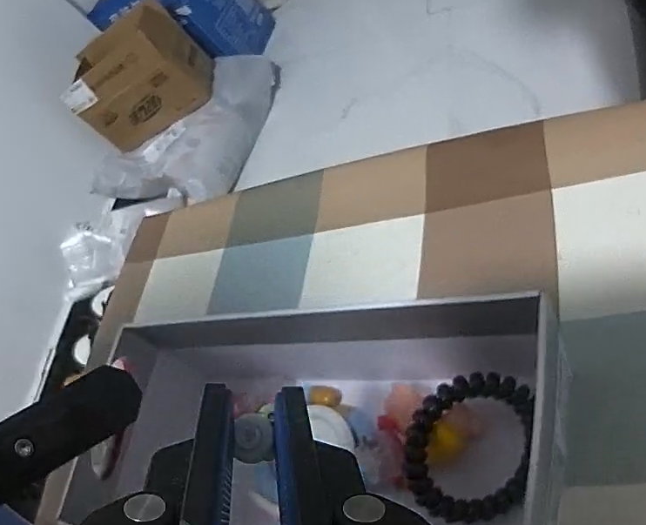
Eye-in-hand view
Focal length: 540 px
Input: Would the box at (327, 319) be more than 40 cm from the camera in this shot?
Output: no
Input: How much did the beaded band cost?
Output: The photo can't tell me that.
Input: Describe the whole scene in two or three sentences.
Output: A gripper reaches over an open, pale tray holding a dark beaded band and some small colourful items. The tray sits on a surface with a checked pattern in brown, tan, cream and grey-blue. Beyond it, a cardboard box and some plastic bags are piled by a pale wall.
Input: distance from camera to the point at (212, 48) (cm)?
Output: ~118.8 cm
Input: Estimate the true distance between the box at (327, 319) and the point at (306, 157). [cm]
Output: ~87.1 cm
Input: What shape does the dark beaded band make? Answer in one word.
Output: Ring
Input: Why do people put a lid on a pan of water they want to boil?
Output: The lid keeps heat in, so the water boils sooner.
